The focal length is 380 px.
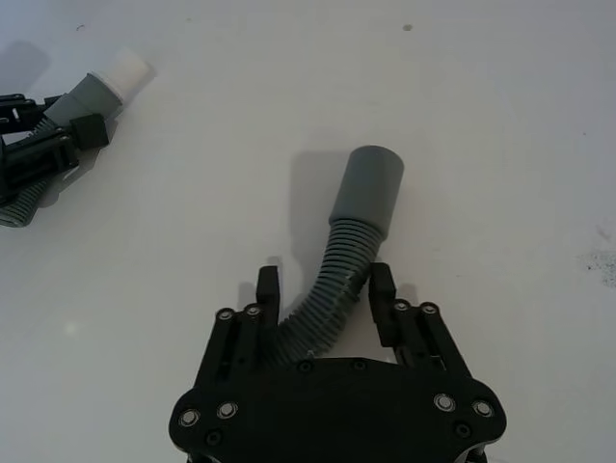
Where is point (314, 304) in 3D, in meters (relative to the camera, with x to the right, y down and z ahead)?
(0.003, 0.031, 0.162)

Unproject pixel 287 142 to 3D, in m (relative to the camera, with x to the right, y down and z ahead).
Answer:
(-0.011, -0.049, 0.210)

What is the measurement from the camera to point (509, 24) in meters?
0.209

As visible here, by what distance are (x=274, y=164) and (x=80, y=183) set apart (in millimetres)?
120

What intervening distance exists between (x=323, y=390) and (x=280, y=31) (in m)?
0.218

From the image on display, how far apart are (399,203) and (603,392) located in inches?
4.39

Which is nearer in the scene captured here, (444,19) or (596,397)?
(596,397)

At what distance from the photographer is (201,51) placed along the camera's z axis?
0.245 metres

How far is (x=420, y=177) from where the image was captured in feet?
0.619

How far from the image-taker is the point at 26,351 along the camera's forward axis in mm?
197

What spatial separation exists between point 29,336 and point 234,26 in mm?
220

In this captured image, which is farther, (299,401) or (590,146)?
(590,146)

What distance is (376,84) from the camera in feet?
0.695

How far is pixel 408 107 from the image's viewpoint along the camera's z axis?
203mm

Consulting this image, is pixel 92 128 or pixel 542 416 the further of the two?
pixel 92 128

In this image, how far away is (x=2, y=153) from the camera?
18.7cm

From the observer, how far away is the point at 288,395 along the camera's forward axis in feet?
0.348

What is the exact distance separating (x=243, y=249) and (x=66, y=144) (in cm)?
11.3

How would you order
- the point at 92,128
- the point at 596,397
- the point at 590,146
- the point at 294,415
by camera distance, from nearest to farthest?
the point at 294,415 < the point at 596,397 < the point at 590,146 < the point at 92,128

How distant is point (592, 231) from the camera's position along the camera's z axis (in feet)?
0.541

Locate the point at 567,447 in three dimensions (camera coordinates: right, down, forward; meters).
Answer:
(0.098, 0.082, 0.142)

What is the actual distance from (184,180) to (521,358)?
18.6cm

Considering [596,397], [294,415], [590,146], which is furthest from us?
[590,146]
